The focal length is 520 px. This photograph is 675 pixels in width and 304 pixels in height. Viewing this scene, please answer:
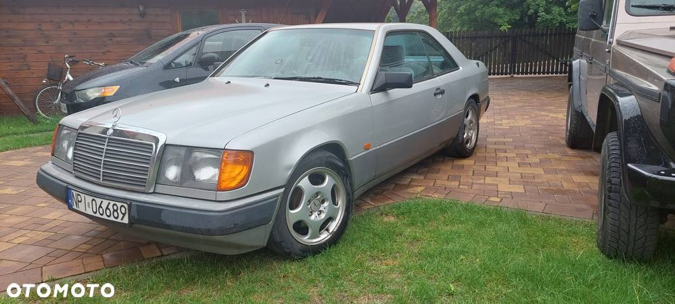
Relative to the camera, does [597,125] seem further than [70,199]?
Yes

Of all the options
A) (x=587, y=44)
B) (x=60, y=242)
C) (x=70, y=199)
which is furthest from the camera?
(x=587, y=44)

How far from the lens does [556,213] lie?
3863 mm

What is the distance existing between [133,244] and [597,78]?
3855 millimetres

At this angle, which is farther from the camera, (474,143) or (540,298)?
(474,143)

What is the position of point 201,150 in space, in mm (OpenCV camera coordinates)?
(-708, -5, 2697)

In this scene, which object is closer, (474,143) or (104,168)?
(104,168)

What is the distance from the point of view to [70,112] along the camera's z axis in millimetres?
7094

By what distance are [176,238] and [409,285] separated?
1.27 metres

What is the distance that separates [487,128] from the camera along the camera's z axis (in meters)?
7.55

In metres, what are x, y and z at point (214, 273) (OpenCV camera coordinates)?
(-0.72, 0.71, 3.02)

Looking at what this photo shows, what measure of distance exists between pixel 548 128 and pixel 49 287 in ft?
21.6

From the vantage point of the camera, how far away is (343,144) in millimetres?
3396

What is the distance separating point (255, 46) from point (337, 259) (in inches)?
89.3

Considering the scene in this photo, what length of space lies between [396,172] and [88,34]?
958 centimetres

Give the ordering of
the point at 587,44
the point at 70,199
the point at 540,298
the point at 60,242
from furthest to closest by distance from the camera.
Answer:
1. the point at 587,44
2. the point at 60,242
3. the point at 70,199
4. the point at 540,298

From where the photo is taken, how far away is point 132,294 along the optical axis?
9.23 feet

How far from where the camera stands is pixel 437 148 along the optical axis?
4.91 meters

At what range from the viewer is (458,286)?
9.16 feet

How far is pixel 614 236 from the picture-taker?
2783mm

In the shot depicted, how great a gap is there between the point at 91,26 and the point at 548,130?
31.3 ft

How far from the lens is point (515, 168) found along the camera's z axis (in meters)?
5.21

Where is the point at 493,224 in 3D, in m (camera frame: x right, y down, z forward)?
(1.09, 0.51, 3.60)
